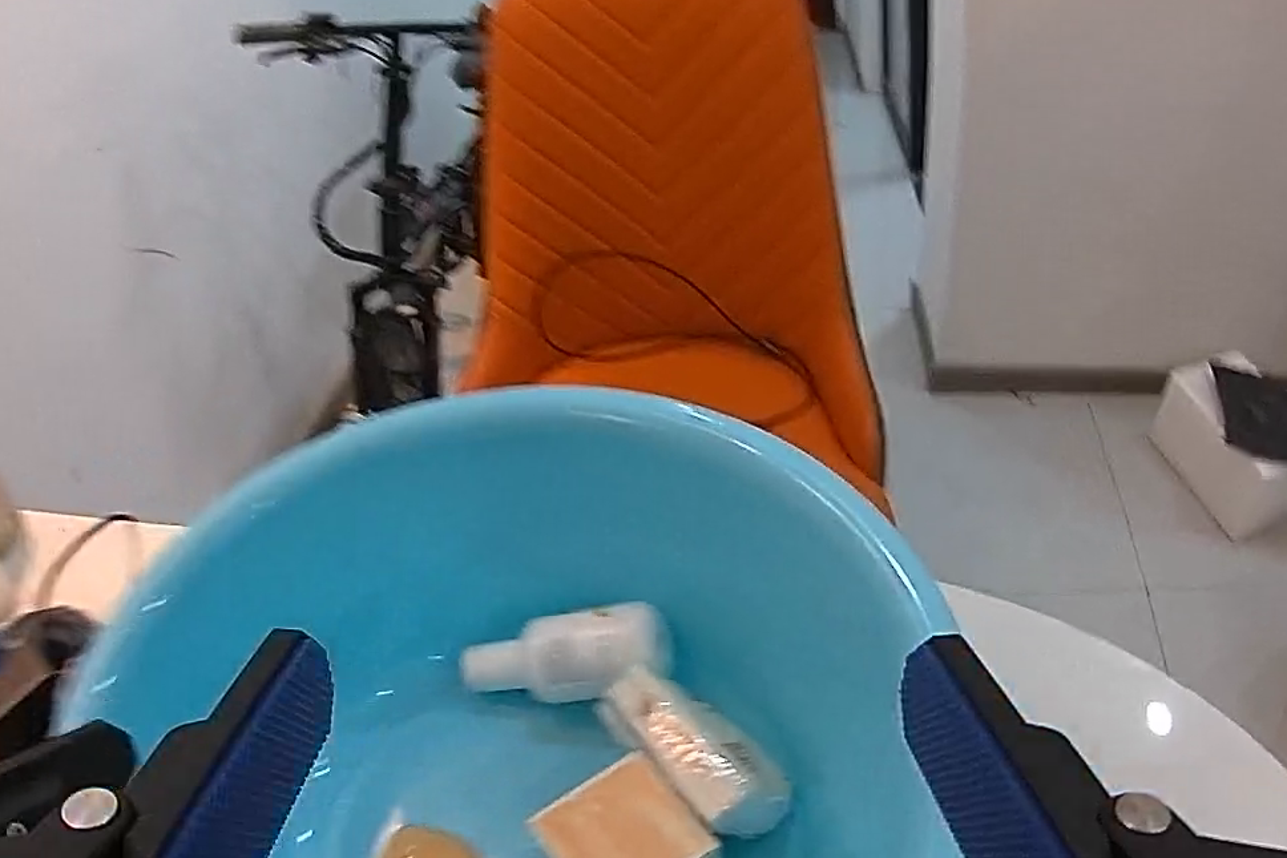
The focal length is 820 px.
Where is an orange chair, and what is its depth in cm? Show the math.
Location: (668, 197)
Opposite edges: (476, 257), (842, 234)
Span in pixels = √((842 − 476)² + (257 − 234)²) = 367 px
Physical span ≈ 41.8 cm
Distance from the camera = focal length × physical span ÷ span in pixels = 820 × 41.8 ÷ 367 = 93.4 cm
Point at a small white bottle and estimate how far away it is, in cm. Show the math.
Location: (575, 649)
Opposite edges: (554, 615), (571, 703)
Span in pixels = √((571 − 554)² + (703 − 615)²) = 90 px
Physical span ≈ 3.9 cm
Distance from the camera = focal length × physical span ÷ span in pixels = 820 × 3.9 ÷ 90 = 35.5 cm
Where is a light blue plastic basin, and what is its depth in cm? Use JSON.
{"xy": [295, 570], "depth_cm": 32.3}
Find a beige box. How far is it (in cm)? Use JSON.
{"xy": [628, 842], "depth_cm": 26.0}
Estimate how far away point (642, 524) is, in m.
0.332
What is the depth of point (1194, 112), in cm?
104.1
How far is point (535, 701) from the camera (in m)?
0.354
